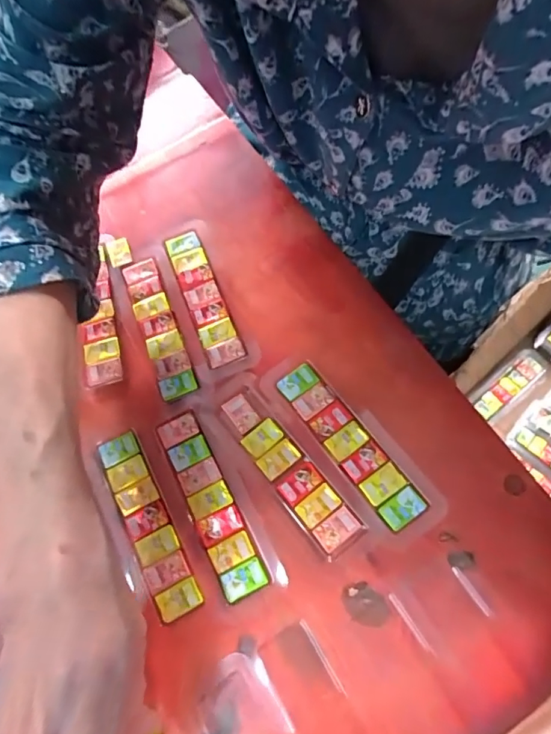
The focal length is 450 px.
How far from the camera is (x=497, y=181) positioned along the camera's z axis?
0.24 meters

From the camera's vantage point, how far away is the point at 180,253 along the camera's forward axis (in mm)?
356

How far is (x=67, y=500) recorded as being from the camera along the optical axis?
0.18 meters

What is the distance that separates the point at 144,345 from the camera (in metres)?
0.33

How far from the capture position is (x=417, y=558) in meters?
0.26

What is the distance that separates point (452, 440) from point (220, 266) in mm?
210

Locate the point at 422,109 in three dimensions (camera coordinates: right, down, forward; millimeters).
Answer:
(74, -130, 237)

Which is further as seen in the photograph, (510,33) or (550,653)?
(550,653)

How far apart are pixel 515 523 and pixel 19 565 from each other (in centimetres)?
26.1

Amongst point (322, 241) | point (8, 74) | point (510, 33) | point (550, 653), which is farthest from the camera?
point (322, 241)

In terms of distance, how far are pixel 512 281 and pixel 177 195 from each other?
0.29 meters

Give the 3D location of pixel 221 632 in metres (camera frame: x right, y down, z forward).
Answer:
(-0.031, 0.153, 0.254)

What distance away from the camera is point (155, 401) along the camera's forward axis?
0.31 metres

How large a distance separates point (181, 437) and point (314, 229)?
0.20 metres

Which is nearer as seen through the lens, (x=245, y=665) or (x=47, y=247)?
(x=47, y=247)

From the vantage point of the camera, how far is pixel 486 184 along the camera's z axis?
0.809 ft

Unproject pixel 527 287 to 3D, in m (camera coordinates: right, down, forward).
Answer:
(0.217, -0.068, 0.399)

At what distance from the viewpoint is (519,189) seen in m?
0.23

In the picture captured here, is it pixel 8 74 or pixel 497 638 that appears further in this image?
pixel 497 638

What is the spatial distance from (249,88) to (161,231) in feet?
0.46

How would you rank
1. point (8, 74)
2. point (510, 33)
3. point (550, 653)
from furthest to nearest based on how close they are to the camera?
point (550, 653), point (8, 74), point (510, 33)

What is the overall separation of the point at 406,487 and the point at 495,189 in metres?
0.17

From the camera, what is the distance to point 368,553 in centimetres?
26.5
